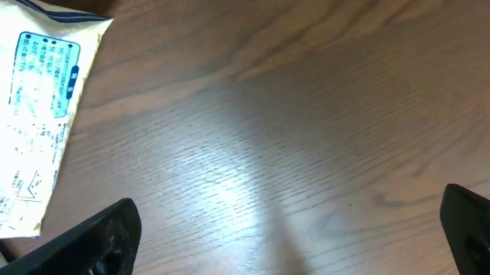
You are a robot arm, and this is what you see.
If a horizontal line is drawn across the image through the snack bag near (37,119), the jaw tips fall below it.
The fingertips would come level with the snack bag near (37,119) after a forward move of 118 mm.
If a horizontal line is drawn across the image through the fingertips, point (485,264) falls below it.
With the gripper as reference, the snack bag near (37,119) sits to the left.
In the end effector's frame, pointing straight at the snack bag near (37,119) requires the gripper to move down.
